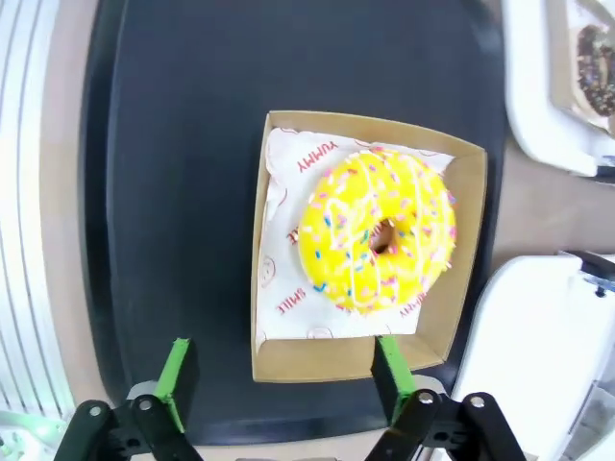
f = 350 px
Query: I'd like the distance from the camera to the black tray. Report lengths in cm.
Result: It's about 17.0 centimetres away.
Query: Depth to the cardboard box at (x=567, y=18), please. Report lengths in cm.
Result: Close to 19.2 centimetres.
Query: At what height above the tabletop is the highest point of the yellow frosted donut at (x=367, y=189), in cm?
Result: Its top is 4.0 centimetres up.
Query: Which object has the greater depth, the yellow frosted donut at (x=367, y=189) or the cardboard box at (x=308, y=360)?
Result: That would be the cardboard box.
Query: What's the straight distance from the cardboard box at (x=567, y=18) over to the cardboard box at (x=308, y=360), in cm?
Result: It comes to 34.5 centimetres.
